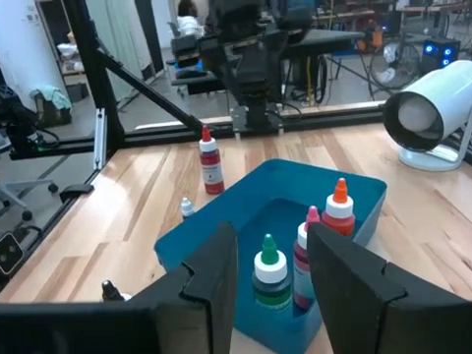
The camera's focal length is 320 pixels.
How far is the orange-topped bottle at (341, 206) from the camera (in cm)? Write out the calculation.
Physical size ~ 2.7 cm
Edges: (325, 206), (353, 206)
Size in the image = 353 - 325 = 28 px
Depth = focal length * physical size / size in the image = 320 * 2.7 / 28 = 30.9 cm
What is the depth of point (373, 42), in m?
4.336
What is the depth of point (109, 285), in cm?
23.6
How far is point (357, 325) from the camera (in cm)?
6.9
